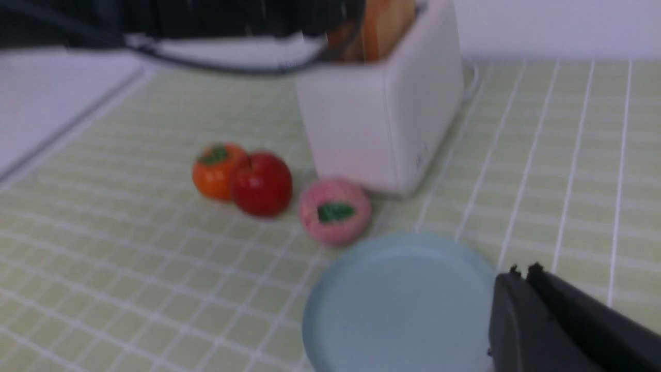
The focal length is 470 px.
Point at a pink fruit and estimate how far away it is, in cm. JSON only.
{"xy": [333, 204], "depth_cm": 48.9}
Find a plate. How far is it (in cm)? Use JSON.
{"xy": [398, 310], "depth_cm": 42.5}
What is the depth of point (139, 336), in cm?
48.2
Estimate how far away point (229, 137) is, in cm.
74.4
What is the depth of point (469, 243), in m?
0.464
